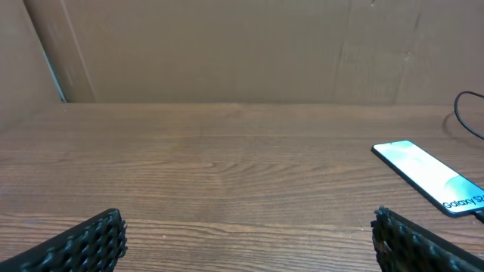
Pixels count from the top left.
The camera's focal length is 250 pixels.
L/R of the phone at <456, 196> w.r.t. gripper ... right
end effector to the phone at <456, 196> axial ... 18.1 centimetres
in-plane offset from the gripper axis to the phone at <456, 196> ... 28.0 centimetres to the right; 13.7 centimetres down
